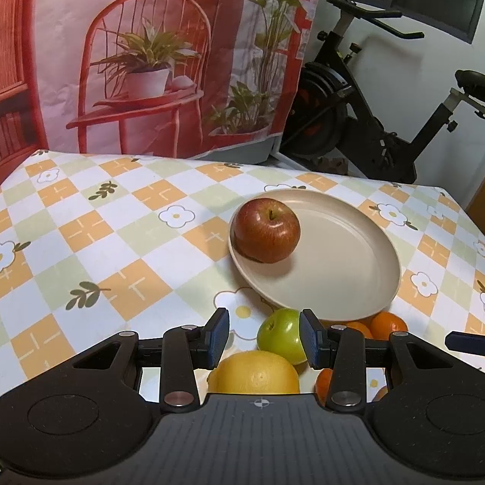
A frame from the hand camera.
<question>In the photo, is the red apple at (267, 228) further right or further left than the beige plate at (343, 271)?</question>
<answer>left</answer>
<question>Hey, can you tell me if the red apple at (267, 228) is narrower than 10 cm?</question>
<answer>Yes</answer>
